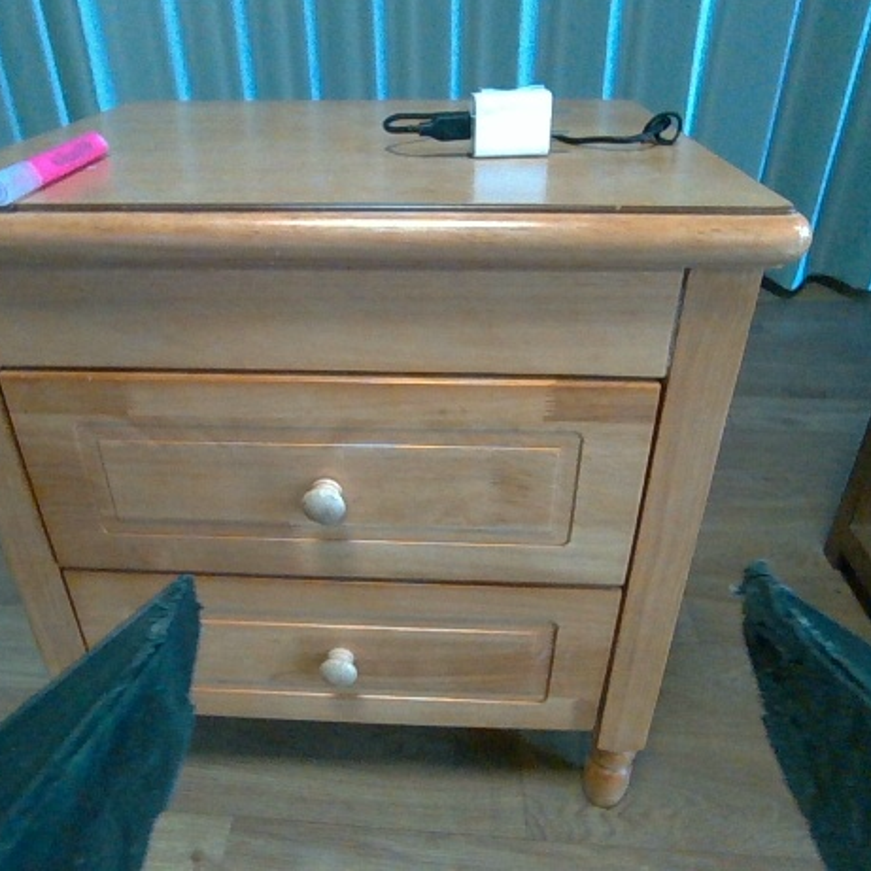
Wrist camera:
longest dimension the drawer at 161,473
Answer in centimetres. approximately 36.4 centimetres
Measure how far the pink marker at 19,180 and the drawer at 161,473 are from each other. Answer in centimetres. approximately 17.6 centimetres
